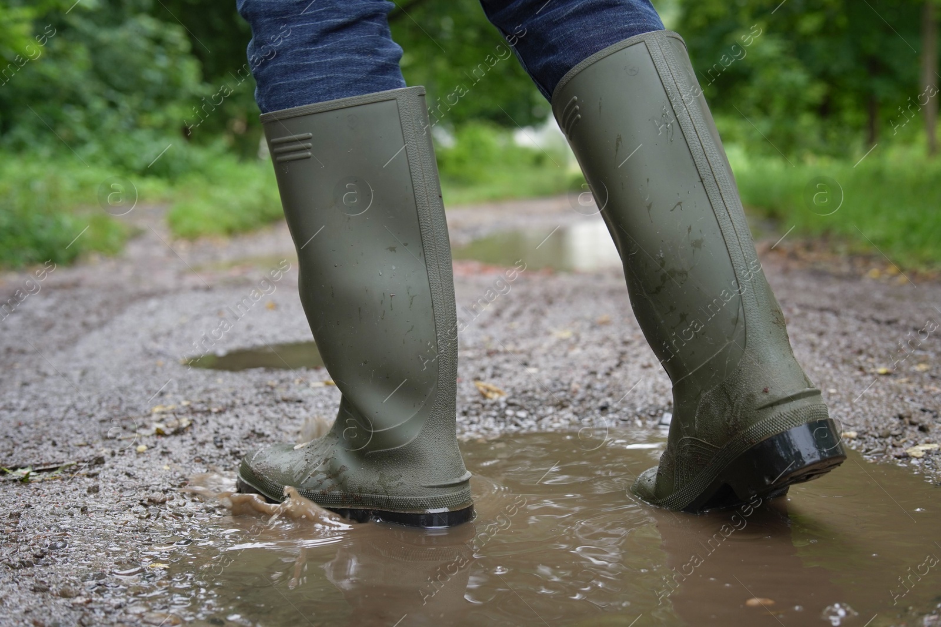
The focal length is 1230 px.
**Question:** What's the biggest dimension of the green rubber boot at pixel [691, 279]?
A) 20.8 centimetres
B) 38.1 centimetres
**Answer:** B

